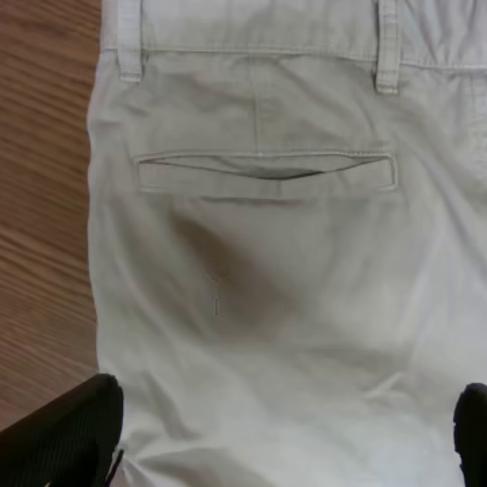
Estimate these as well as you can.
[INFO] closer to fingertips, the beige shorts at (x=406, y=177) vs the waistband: beige shorts
